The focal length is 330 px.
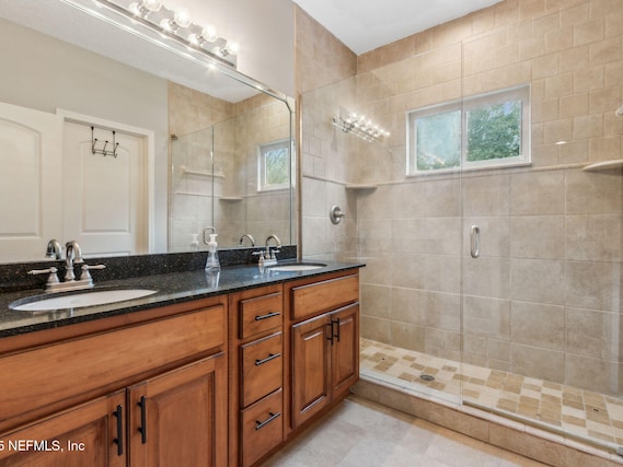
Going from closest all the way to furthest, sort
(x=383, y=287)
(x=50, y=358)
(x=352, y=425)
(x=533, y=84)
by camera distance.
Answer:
1. (x=50, y=358)
2. (x=352, y=425)
3. (x=533, y=84)
4. (x=383, y=287)

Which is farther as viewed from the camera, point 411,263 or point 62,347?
point 411,263

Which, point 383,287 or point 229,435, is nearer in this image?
point 229,435

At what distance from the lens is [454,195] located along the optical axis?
243cm

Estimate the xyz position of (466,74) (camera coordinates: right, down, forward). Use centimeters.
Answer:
(116, -118, 242)

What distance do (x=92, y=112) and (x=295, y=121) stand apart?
134cm

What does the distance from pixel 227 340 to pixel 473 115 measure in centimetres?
231

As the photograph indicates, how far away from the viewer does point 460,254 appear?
7.96 feet

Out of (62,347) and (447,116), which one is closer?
(62,347)

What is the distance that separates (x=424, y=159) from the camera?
2535mm

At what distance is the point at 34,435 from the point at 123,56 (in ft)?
4.97

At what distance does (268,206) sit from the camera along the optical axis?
7.48ft

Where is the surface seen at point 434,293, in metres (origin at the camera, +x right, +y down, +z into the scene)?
(0.96, 0.47, 2.53)

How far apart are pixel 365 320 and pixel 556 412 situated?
1.37 meters

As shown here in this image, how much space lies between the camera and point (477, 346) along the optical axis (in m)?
2.40

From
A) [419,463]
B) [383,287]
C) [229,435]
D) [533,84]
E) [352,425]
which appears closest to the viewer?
[229,435]

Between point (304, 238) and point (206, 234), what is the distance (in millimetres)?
813

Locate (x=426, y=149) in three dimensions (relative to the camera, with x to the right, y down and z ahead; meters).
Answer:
(0.90, -0.66, 2.53)

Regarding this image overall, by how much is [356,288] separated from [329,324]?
0.34m

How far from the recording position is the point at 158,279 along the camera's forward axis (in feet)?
4.80

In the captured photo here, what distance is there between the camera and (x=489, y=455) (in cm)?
158

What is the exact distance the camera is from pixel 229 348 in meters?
1.25

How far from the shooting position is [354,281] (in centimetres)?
199
